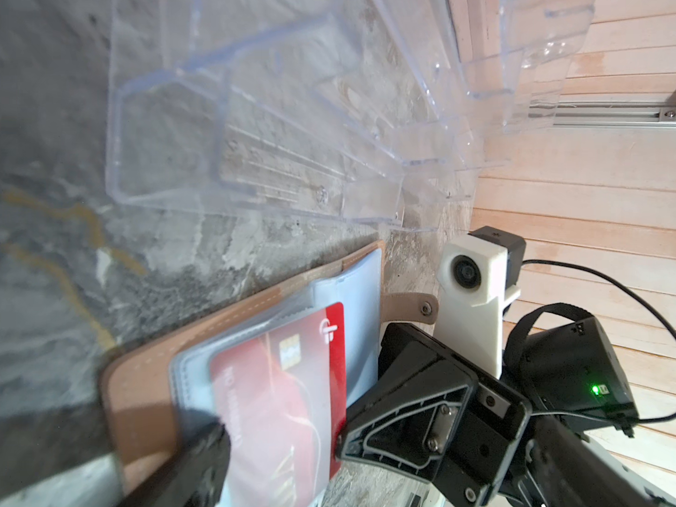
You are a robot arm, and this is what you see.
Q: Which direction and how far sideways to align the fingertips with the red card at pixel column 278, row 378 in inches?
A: 1.5 inches to the left
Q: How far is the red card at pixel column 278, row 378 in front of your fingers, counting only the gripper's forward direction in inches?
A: 0.9 inches
